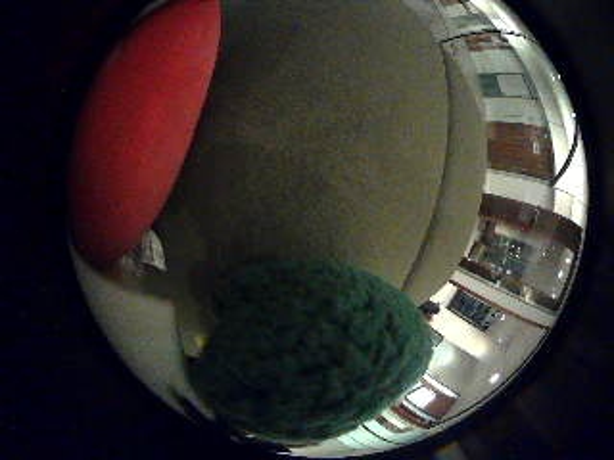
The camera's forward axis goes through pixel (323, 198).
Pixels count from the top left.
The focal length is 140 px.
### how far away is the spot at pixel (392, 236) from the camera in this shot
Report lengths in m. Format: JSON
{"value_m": 0.144}

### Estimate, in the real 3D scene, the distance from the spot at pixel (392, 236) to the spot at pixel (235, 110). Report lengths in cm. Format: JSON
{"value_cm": 17.2}

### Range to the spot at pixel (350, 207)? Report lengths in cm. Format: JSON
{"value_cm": 10.9}

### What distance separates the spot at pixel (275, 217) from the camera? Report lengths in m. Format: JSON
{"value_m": 0.084}

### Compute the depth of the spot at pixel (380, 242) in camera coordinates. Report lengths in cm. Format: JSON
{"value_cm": 13.6}

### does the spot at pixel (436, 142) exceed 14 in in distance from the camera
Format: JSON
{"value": false}

